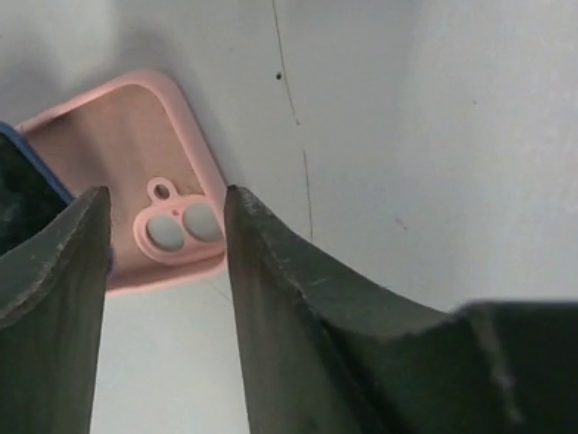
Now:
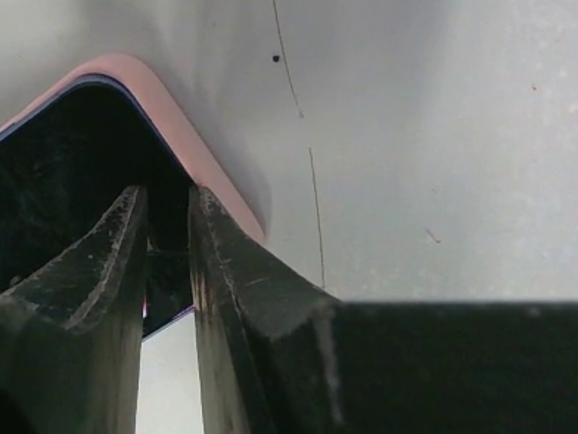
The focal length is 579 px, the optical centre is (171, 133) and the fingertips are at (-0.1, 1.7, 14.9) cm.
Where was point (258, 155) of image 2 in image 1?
[258, 154]
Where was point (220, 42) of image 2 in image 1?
[234, 62]
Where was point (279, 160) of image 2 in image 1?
[277, 159]
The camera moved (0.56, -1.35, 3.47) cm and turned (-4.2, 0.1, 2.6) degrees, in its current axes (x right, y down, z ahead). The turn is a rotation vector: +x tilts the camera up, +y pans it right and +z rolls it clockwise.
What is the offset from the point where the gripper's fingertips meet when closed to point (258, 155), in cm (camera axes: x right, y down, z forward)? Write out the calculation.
Match in image 1: (258, 154)
Lens distortion: small
Without the rotation = (258, 154) rotated by (4.2, -0.1, -2.6) degrees = (257, 108)
Parallax in y = 108 - 155 = -47 px
Pixels from centre = 108 - 133 = -25 px
Depth = (focal length * move down - pixels from centre * move ahead) / parallax = (579 * (-1.35) - (-25) * 3.47) / (-47) = (-781.65 - (-86.75)) / (-47) = -694.9 / (-47) = 14.8 cm
Right of the camera = (x - centre x) * depth / focal length = (258 - 171) * 14.8 / 579 = 2.2 cm
Down from the camera = (y - centre y) * depth / focal length = (155 - 133) * 14.8 / 579 = 0.6 cm
Offset = (right, down, depth) - fingertips = (2.2, 0.6, 14.8) - (-0.1, 1.7, 14.9) = (2.3, -1.1, -0.1) cm
Between the fingers? maybe
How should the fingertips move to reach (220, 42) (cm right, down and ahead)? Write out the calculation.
Match in image 1: (234, 62)
Lens distortion: small
Without the rotation = (234, 62) rotated by (4.2, -0.1, -2.6) degrees = (229, 16)
Parallax in y = 16 - 42 = -26 px
Pixels from centre = 16 - 133 = -117 px
Depth = (focal length * move down - pixels from centre * move ahead) / parallax = (579 * (-1.35) - (-117) * 3.47) / (-26) = (-781.65 - (-405.99)) / (-26) = -375.66 / (-26) = 14.4 cm
Right of the camera = (x - centre x) * depth / focal length = (220 - 171) * 14.4 / 579 = 1.2 cm
Down from the camera = (y - centre y) * depth / focal length = (42 - 133) * 14.4 / 579 = -2.3 cm
Offset = (right, down, depth) - fingertips = (1.2, -2.3, 14.4) - (-0.1, 1.7, 14.9) = (1.3, -4.0, -0.5) cm
Between the fingers? no
